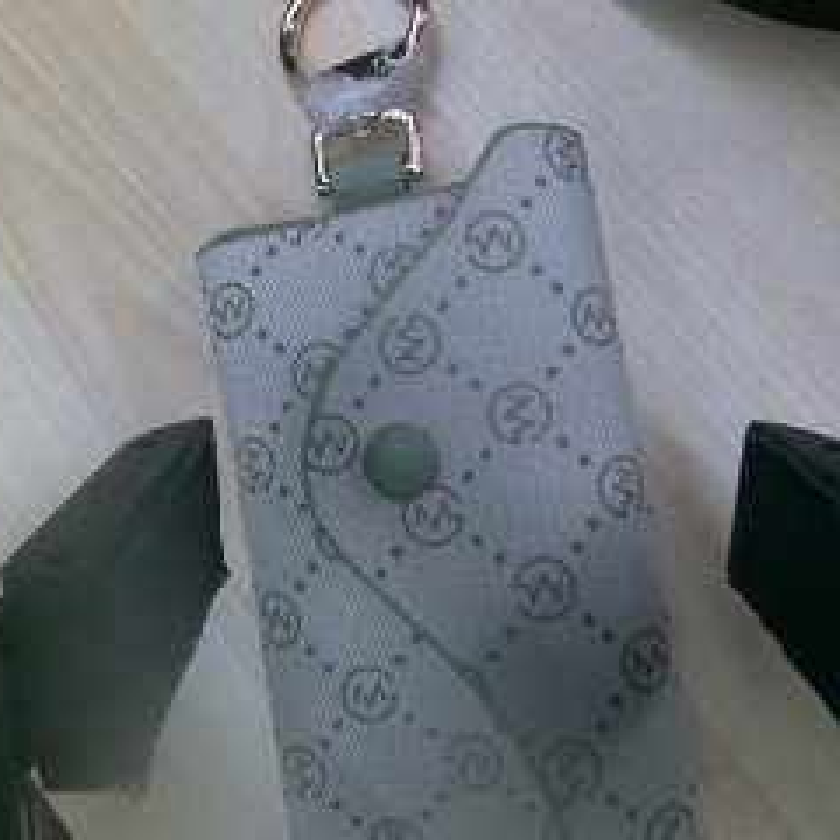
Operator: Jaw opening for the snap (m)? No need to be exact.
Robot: 0.01 m
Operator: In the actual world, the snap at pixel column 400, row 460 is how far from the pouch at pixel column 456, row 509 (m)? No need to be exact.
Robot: 0.01 m
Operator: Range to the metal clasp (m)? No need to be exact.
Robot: 0.13 m
